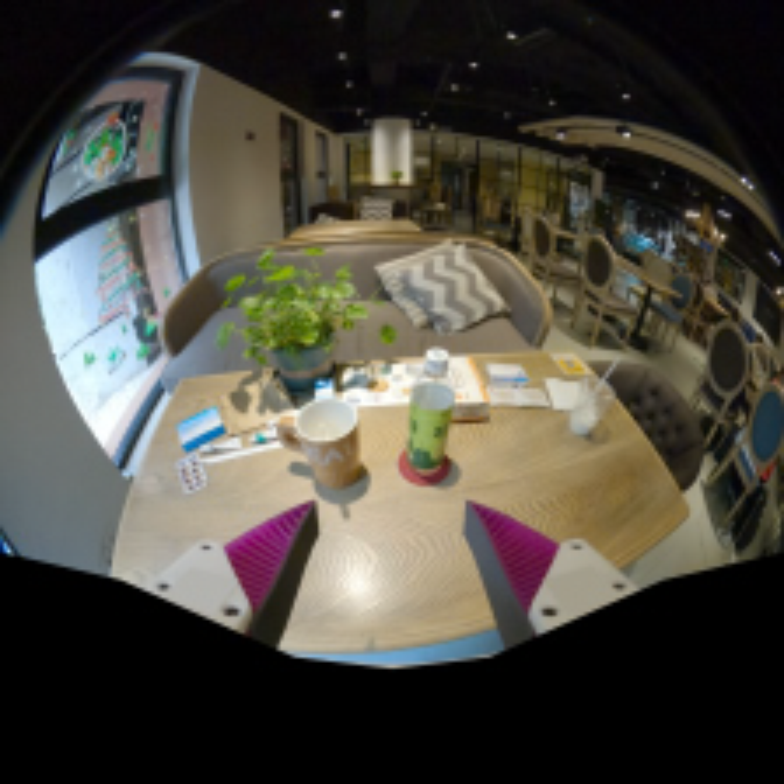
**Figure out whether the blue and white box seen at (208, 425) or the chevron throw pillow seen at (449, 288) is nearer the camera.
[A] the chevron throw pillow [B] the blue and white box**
B

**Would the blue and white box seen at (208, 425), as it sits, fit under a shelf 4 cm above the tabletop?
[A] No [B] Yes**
B

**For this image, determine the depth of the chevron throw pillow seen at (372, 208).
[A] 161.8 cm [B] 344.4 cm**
B

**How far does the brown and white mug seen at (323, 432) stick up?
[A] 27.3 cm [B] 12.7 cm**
B

